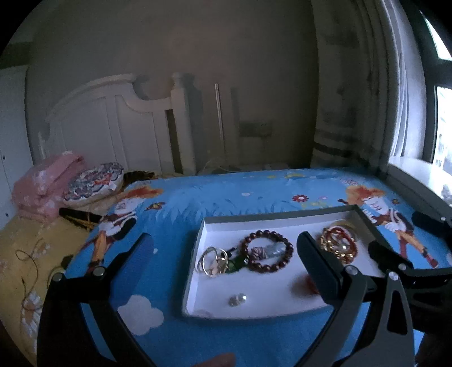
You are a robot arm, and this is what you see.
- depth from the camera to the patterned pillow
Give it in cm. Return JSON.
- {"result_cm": 59.6}
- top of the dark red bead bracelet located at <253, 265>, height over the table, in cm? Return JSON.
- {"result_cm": 1.6}
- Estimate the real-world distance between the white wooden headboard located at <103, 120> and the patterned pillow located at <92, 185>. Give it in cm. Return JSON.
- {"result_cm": 51.3}
